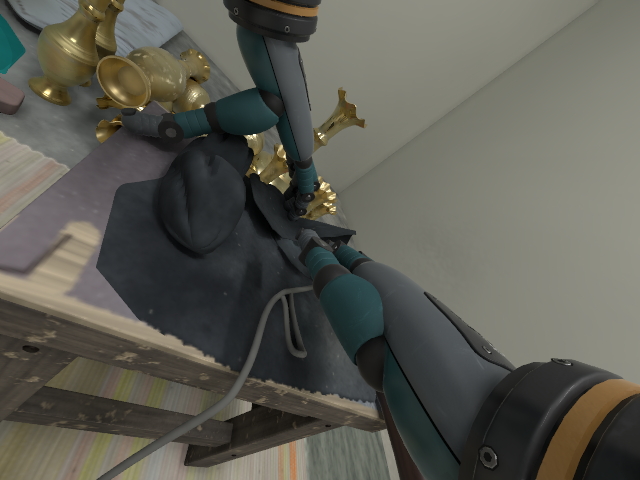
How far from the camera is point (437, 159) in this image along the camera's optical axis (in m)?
1.58

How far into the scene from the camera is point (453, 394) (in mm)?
64

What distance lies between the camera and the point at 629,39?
3.911 feet

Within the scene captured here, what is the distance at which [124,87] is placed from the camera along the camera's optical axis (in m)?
0.44

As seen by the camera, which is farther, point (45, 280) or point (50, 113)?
point (50, 113)

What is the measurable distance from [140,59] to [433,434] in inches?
25.56

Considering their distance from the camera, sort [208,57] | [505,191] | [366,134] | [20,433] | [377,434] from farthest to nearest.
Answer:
1. [366,134]
2. [208,57]
3. [505,191]
4. [377,434]
5. [20,433]

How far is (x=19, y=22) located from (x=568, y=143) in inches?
74.10

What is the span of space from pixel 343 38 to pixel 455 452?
69.85 inches

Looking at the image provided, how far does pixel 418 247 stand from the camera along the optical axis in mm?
1346

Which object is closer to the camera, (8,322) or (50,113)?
(8,322)

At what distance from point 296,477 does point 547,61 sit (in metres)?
2.25

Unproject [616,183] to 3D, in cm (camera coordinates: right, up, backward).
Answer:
(114.4, 21.8, -94.3)

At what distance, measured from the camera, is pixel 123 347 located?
0.385 feet

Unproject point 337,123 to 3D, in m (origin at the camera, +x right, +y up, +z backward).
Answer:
(0.050, 0.333, -0.699)

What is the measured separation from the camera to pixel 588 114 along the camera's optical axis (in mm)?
1136

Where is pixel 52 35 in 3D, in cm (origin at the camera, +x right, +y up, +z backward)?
(-44.9, 34.3, -41.0)

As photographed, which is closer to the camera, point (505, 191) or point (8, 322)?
point (8, 322)

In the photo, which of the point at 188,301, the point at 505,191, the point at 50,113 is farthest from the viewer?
the point at 505,191

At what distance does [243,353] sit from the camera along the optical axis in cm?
14.9

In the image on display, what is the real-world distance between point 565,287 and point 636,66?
3.705 feet

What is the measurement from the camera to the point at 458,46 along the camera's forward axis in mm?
1476

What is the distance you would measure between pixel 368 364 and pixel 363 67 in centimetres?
179.0
